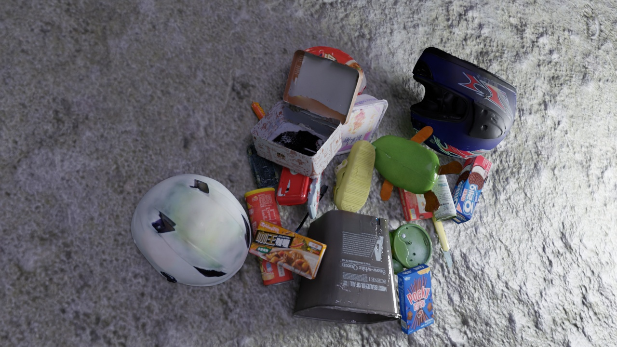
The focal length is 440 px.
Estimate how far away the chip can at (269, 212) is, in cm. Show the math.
Edges: (258, 188), (278, 284)
True size across the line of sight: about 22.0 cm
Size in the image = sqrt((278 - 258)^2 + (284 - 188)^2) = 98 px
Distance = focal length * true size / size in the image = 440 * 22.0 / 98 = 98.8 cm
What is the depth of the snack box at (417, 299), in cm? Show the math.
Edges: (413, 267), (417, 329)
True size across the line of sight: about 15.4 cm
Size in the image = sqrt((417 - 413)^2 + (329 - 267)^2) = 62 px
Distance = focal length * true size / size in the image = 440 * 15.4 / 62 = 109.3 cm
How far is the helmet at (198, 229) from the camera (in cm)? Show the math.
Edges: (131, 229), (251, 230)
True size across the line of sight: about 24.7 cm
Size in the image = sqrt((251 - 131)^2 + (230 - 229)^2) = 120 px
Distance = focal length * true size / size in the image = 440 * 24.7 / 120 = 90.6 cm
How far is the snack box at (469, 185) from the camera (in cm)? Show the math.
Edges: (481, 155), (455, 222)
True size across the line of sight: about 20.4 cm
Size in the image = sqrt((481 - 455)^2 + (222 - 155)^2) = 72 px
Distance = focal length * true size / size in the image = 440 * 20.4 / 72 = 124.7 cm
